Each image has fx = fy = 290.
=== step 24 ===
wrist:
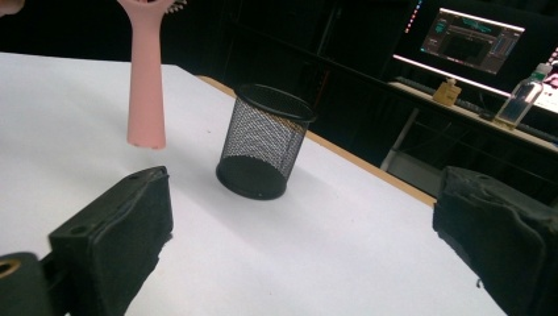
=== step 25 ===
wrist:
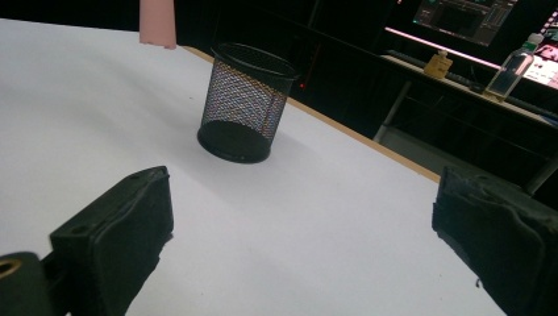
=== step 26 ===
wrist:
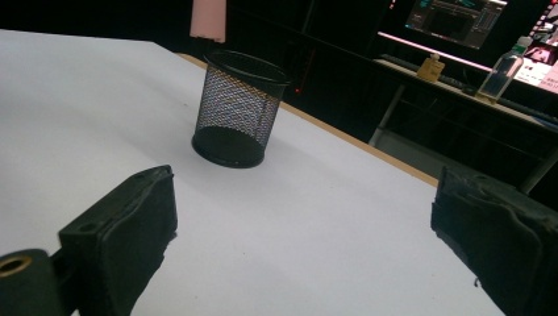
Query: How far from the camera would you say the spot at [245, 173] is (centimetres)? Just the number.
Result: 29.7
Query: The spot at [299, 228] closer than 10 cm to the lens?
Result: No
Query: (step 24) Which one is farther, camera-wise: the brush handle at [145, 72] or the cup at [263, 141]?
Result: cup
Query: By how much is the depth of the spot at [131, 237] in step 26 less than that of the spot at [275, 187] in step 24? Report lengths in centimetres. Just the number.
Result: 24.2
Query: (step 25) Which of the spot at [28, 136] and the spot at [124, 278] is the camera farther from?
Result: spot at [28, 136]
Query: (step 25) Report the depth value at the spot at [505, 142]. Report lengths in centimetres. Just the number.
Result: 145.4
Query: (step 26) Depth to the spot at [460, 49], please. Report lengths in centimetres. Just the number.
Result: 140.0
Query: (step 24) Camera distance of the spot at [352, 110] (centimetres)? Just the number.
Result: 185.6
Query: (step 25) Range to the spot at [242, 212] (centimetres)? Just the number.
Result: 23.3
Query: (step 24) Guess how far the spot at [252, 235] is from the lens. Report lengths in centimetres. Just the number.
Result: 25.1
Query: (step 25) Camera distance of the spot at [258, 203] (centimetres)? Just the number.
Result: 24.9
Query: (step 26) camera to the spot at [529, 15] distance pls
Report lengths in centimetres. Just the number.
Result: 126.3
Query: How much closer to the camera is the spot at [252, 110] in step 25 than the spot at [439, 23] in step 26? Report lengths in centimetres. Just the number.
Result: 113.9
